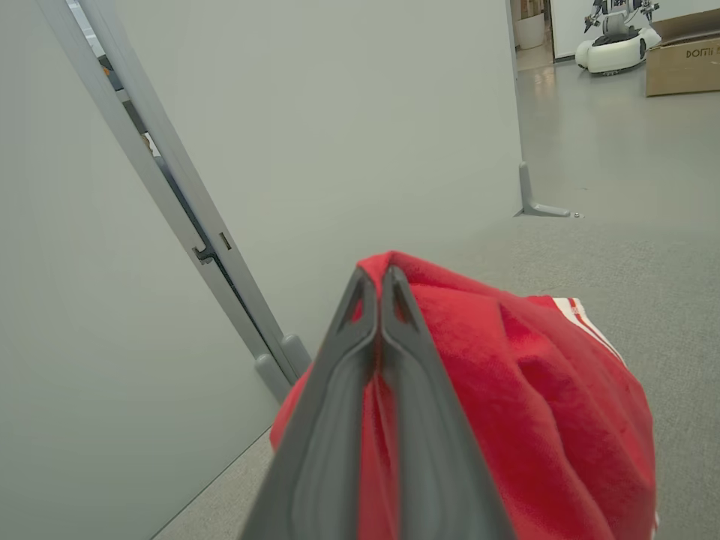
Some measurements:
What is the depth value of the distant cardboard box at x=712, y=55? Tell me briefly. 174.9 cm or so.
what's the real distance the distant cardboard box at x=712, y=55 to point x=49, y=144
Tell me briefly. Close to 274.7 cm.
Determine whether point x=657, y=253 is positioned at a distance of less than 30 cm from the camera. Nope
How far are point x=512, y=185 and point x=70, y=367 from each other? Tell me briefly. Looks like 129.0 cm.
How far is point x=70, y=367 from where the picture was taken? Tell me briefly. 54.5 cm or so.
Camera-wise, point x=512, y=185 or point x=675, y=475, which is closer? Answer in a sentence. Point x=675, y=475 is nearer the lens.
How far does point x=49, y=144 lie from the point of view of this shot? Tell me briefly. Somewhere near 47.9 cm.
